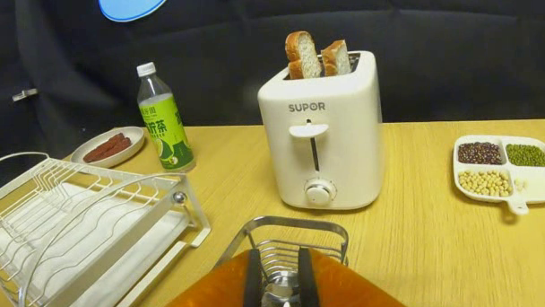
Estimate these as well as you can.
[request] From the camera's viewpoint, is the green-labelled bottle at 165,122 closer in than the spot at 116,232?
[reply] no
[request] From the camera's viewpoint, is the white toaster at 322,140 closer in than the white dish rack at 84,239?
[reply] yes
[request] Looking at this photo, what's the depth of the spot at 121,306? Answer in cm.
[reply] That's 22.2 cm.
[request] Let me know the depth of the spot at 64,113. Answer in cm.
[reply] The spot at 64,113 sits about 89.0 cm away.
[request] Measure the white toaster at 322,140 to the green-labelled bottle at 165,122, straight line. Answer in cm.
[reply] Around 26.9 cm.
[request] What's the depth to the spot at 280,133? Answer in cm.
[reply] 28.8 cm, roughly.
